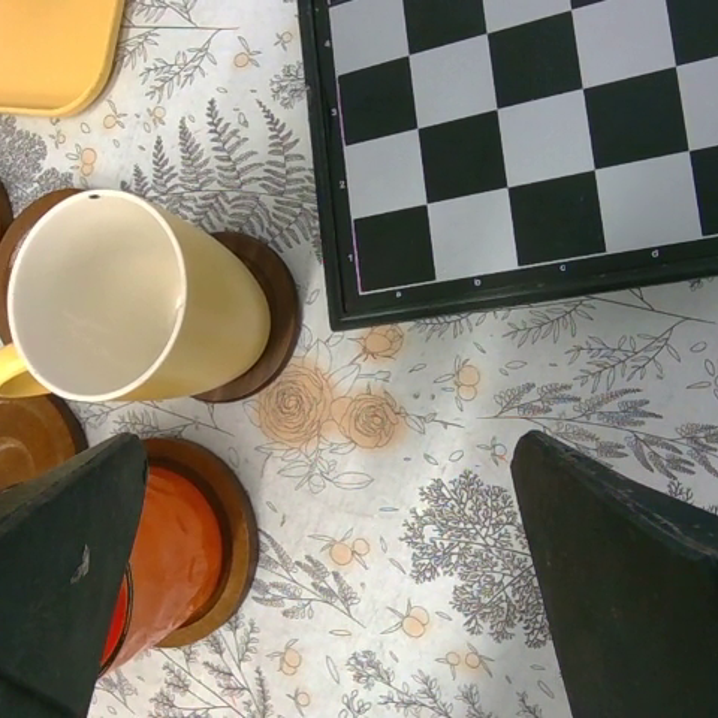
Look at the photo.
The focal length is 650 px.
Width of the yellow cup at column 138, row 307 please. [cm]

Roughly 7.7 centimetres

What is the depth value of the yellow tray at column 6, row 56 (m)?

Roughly 0.401 metres

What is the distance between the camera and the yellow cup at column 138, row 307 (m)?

Roughly 0.285 metres

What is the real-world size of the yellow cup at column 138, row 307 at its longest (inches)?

Roughly 4.3 inches

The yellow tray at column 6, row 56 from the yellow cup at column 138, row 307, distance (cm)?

Roughly 23.6 centimetres

